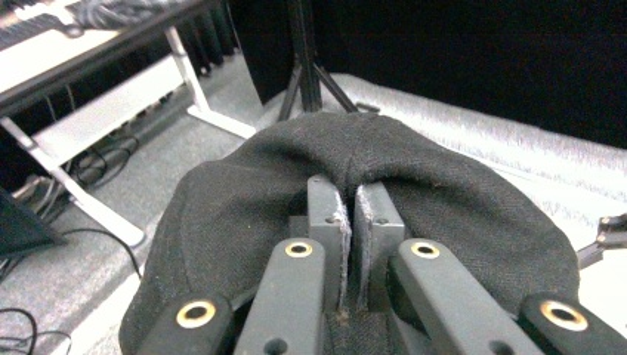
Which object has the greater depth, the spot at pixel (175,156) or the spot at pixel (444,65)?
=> The spot at pixel (175,156).
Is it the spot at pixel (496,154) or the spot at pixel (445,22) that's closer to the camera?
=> The spot at pixel (445,22).
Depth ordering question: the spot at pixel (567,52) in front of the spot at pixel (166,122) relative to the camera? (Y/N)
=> Y.
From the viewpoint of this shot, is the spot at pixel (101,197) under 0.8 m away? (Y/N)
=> N.
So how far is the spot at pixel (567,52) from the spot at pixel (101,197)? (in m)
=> 1.95 m.
